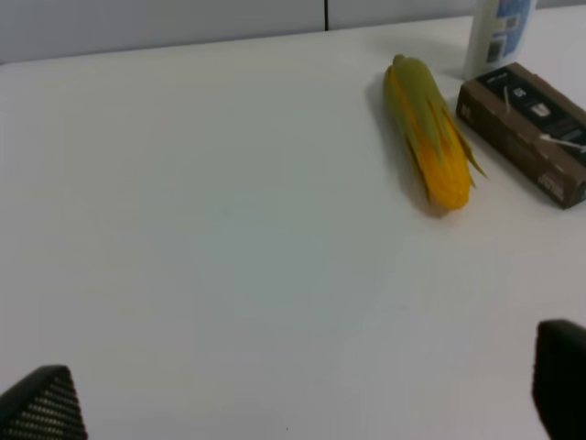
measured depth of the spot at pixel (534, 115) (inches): 20.6
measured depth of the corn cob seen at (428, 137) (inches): 20.0
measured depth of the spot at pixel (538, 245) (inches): 19.0
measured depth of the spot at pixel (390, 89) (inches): 22.3
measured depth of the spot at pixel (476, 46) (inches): 23.0
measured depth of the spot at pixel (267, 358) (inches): 16.6
